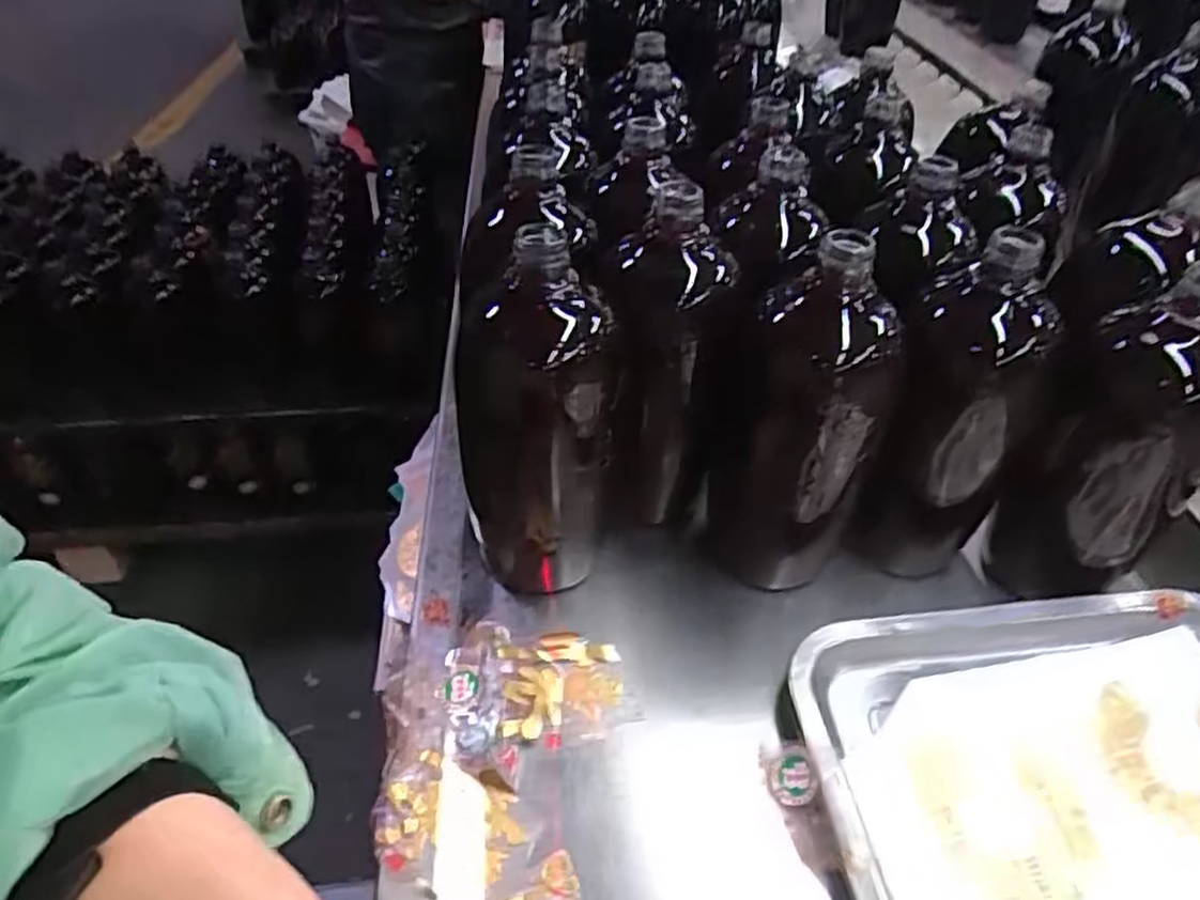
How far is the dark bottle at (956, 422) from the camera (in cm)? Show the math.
Edge pixels: (1012, 225), (916, 578)
Real size: about 19.4 cm
Size in pixels = sqrt((1012 - 916)^2 + (578 - 225)^2) = 366 px
Focal length: about 810 px
Depth = focal length * real size / size in pixels = 810 * 19.4 / 366 = 42.9 cm
